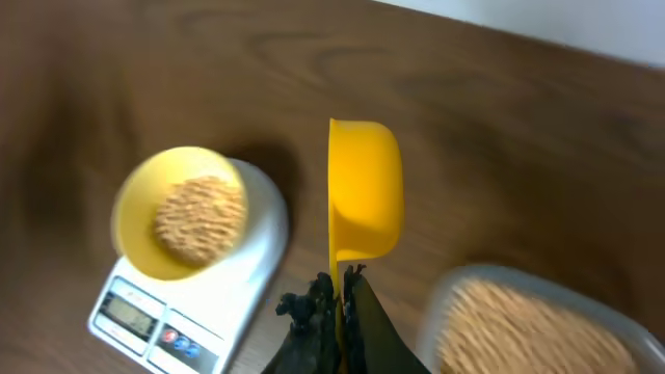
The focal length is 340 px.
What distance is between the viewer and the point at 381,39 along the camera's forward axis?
0.41 m

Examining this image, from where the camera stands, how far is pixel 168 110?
419mm

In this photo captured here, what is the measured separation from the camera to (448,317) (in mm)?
272

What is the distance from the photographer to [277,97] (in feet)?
1.32

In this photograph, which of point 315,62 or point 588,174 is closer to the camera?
point 588,174

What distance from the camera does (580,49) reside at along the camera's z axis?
1.239 feet

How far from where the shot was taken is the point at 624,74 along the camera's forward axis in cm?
36.6

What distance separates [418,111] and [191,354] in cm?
34.0

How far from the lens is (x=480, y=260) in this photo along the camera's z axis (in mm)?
326

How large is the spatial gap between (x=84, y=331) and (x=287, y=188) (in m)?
0.26

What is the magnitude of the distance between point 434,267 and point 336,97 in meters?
0.22

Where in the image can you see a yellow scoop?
[364,192]

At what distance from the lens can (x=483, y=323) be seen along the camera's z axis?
0.27 metres

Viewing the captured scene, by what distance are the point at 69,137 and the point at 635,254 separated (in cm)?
64.2

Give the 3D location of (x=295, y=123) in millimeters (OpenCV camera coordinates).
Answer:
(-39, -72, 392)

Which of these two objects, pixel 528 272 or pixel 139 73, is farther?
pixel 139 73

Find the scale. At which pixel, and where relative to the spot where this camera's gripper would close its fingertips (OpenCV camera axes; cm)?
(209,302), offset (-11.5, 7.8, 22.8)

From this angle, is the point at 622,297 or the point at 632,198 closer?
the point at 622,297

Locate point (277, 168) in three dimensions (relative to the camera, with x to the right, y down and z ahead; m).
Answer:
(-0.058, -0.018, 0.379)
